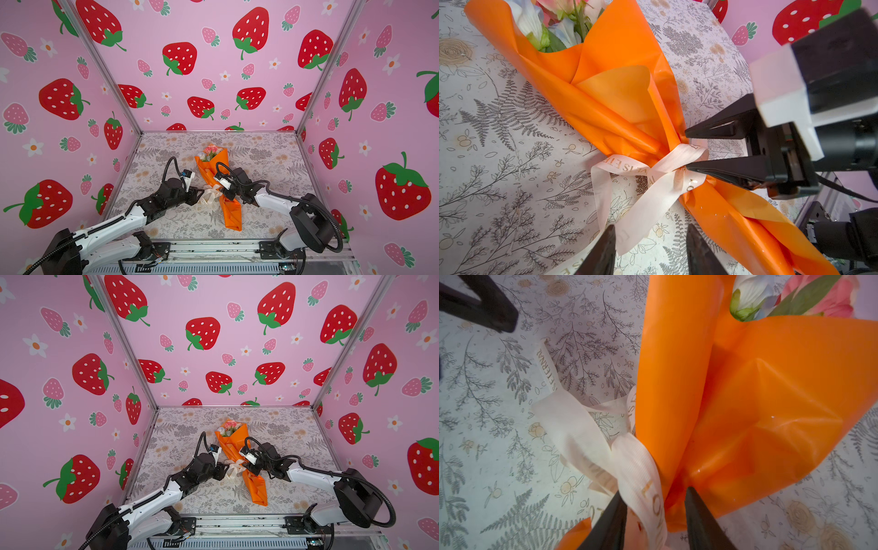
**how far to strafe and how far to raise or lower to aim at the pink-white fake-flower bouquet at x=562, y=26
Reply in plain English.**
4.4 inches to the left and 5.0 inches up should do it.

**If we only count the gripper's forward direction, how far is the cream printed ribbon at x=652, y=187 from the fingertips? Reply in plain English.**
Looks like 2.2 inches.

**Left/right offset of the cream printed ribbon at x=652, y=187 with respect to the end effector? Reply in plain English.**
0.1 inches to the right, more or less.

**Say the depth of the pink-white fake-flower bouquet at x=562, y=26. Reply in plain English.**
Depth: 7.8 inches.

